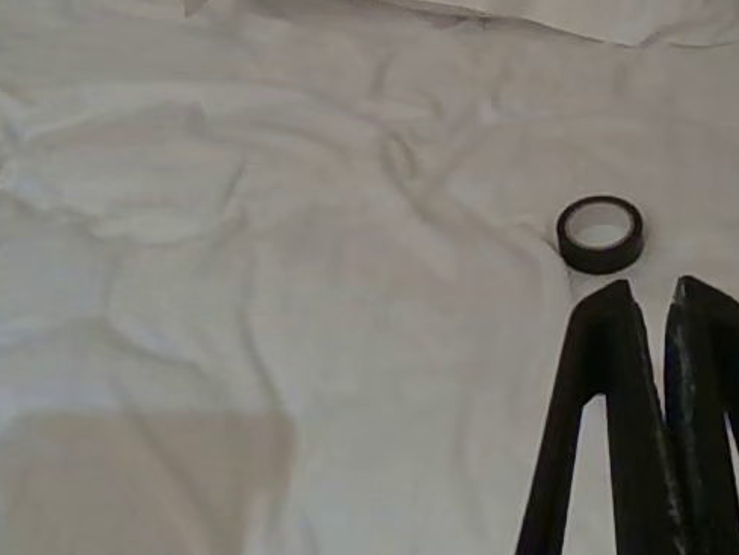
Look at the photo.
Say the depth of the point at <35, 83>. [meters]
Its depth is about 0.871 m.
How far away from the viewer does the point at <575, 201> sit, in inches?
About 25.6 in.
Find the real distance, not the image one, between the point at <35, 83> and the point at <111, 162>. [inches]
They're about 5.9 in apart.
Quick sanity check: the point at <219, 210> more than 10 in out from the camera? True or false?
true
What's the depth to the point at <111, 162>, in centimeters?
Approximately 76.5 cm.
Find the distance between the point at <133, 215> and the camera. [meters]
It's 0.711 m away.
